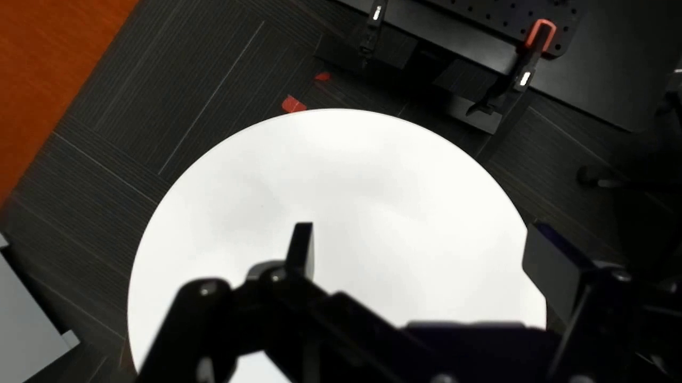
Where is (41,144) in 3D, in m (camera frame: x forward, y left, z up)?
(1.253, 0.969, 0.156)

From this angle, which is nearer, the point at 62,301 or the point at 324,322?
the point at 324,322

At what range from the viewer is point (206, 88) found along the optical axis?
126.0 cm

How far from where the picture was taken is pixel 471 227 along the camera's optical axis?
561 mm

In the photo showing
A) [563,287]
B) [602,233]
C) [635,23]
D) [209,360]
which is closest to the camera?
[209,360]

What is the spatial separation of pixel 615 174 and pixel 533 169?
278 millimetres

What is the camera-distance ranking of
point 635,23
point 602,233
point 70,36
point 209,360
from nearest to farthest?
point 209,360 < point 635,23 < point 70,36 < point 602,233

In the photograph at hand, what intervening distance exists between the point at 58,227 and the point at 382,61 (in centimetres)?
115.8

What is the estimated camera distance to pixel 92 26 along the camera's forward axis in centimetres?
122.8

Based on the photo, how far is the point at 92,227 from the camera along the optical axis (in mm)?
1259

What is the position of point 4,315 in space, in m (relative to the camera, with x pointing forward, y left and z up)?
(1.103, 0.956, -0.345)

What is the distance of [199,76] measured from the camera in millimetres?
1256

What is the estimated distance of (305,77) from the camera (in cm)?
127.0

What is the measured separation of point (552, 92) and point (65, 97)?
1376 mm

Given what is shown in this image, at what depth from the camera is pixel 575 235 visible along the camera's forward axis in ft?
4.365

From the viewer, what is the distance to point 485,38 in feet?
1.742

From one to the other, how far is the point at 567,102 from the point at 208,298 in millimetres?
577

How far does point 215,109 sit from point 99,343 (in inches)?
33.60

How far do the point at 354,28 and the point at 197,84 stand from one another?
535mm

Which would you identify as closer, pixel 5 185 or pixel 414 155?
pixel 414 155

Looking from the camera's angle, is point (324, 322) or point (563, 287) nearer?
point (324, 322)

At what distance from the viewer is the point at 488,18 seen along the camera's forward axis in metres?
0.524

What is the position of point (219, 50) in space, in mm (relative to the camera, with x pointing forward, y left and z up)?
(1256, 399, 459)
